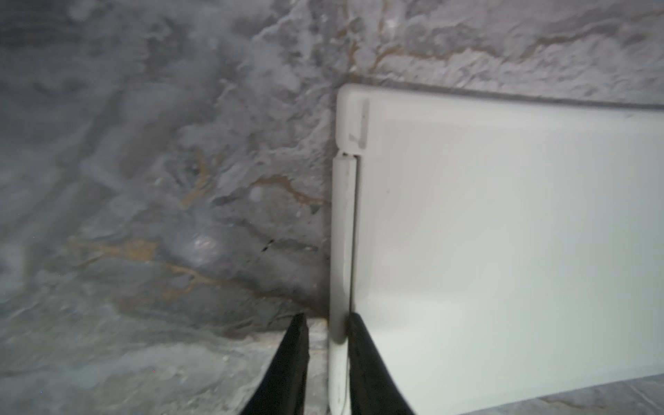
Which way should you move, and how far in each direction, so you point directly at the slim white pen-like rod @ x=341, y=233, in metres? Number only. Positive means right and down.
0.005, -0.036

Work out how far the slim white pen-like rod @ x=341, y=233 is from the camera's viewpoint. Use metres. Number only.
0.091

